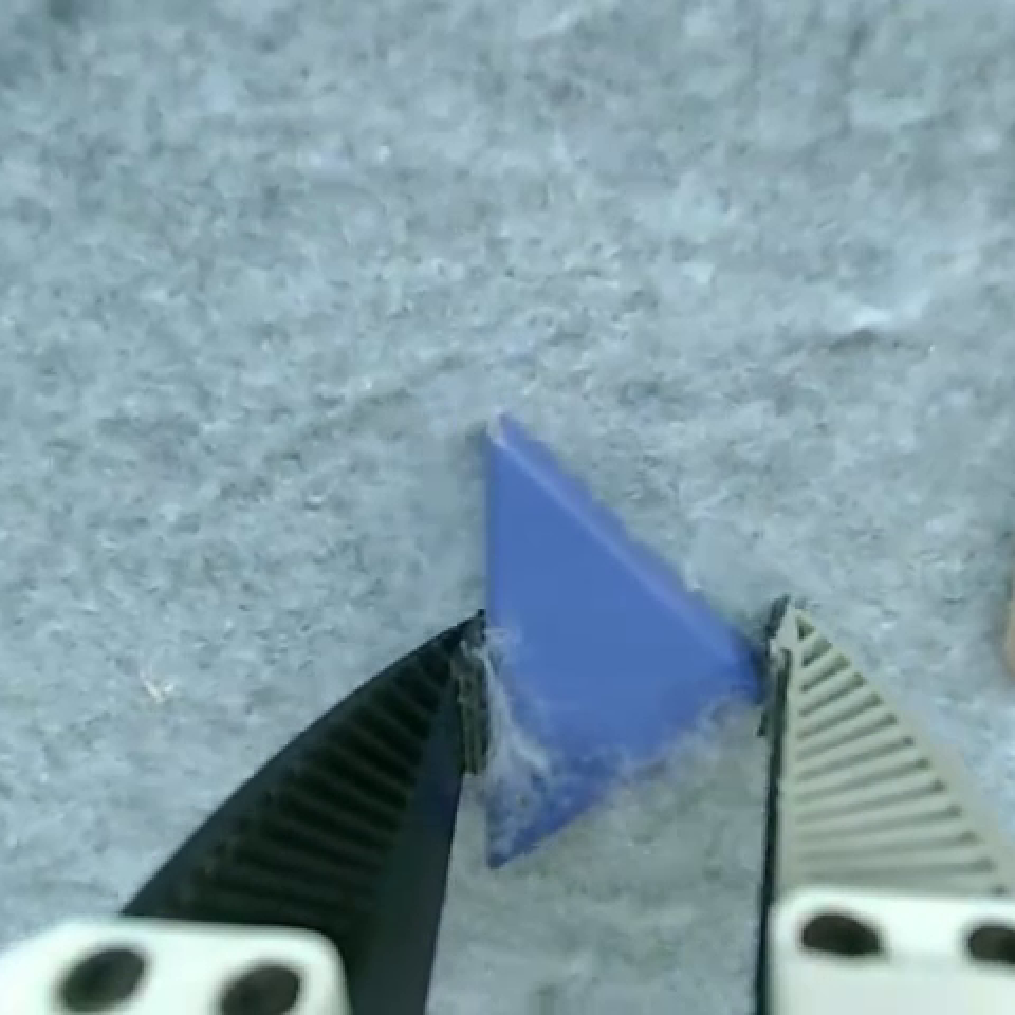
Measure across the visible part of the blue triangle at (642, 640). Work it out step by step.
Physical span ≈ 3.2 cm
Opposite edges: (485, 640), (747, 640)
Apparent span = 747 - 485 = 262 px
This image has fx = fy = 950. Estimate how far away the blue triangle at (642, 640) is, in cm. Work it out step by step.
Depth = focal length × physical span / apparent span = 950 × 3.2 / 262 = 11.6 cm
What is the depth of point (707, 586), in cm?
11.7
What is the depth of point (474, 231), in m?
0.097
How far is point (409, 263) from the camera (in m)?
0.098
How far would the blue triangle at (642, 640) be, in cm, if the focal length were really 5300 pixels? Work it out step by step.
Depth = focal length × physical span / apparent span = 5300 × 3.2 / 262 = 64.7 cm
